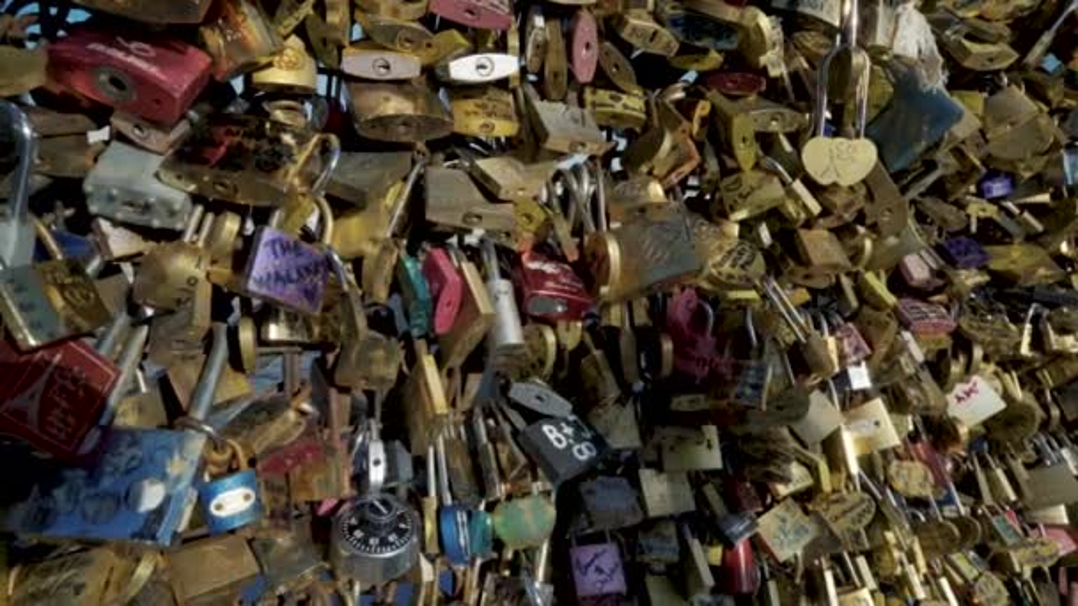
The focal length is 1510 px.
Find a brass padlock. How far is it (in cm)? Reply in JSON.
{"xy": [398, 112], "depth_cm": 68.1}
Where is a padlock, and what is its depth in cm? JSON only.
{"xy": [247, 160], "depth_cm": 64.8}
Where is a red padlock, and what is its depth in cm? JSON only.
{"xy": [130, 71], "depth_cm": 61.9}
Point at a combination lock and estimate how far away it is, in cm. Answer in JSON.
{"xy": [376, 539], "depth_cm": 69.9}
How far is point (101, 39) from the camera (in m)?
0.623
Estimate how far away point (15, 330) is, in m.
0.584
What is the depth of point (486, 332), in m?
0.721
